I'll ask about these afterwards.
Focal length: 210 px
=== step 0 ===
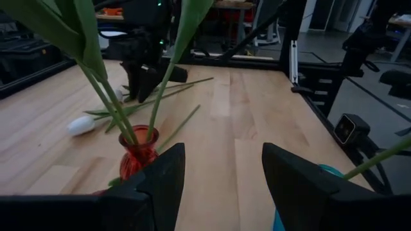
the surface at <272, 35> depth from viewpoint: 2.886 m.
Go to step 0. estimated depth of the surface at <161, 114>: 0.449 m.
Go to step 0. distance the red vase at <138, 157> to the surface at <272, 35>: 3.092 m.
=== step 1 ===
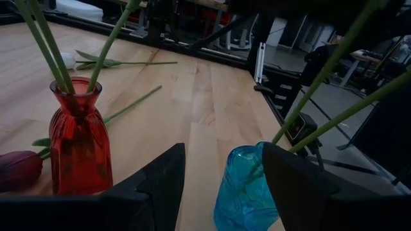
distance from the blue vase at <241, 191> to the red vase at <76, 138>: 0.151 m.
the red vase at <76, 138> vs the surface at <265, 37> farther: The surface at <265, 37>.
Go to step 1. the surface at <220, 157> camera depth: 0.315 m.
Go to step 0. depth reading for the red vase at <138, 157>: 0.204 m.
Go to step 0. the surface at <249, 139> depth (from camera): 0.388 m.
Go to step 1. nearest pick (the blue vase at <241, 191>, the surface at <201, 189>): The blue vase at <241, 191>.
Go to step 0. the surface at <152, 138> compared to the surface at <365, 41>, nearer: The surface at <152, 138>.
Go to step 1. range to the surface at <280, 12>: 0.138 m.
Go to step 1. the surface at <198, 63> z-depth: 0.690 m.
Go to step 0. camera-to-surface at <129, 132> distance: 0.190 m.
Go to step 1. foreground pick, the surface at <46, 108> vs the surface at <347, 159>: The surface at <46, 108>.
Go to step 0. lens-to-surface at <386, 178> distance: 0.300 m.
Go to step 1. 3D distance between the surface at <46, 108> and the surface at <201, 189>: 0.263 m.
